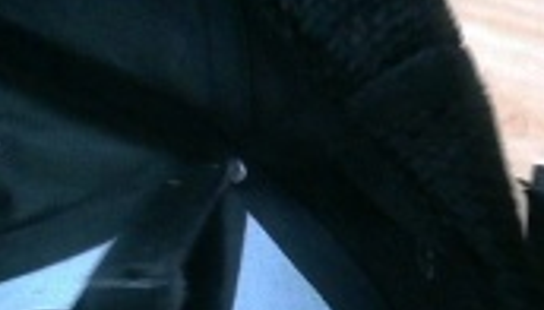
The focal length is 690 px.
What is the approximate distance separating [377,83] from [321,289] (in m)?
0.130

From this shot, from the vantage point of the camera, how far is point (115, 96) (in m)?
0.210

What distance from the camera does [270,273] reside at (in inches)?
8.27

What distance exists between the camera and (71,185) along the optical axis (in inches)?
8.67

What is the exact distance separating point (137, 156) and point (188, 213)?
0.435 feet

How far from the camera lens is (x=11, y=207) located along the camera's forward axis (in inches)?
8.65

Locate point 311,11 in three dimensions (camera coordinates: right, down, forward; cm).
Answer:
(0.5, -1.7, 8.5)

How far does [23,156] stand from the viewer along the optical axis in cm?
21.9

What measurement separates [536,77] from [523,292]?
212 millimetres

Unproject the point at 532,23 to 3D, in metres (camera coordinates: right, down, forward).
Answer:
(0.114, -0.057, 0.296)

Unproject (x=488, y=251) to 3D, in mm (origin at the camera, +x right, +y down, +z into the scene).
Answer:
(27, 12, 84)

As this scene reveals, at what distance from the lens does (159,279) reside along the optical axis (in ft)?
0.232

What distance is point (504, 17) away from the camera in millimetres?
299

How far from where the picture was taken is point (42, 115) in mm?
218

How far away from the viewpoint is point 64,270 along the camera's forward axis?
21.5cm
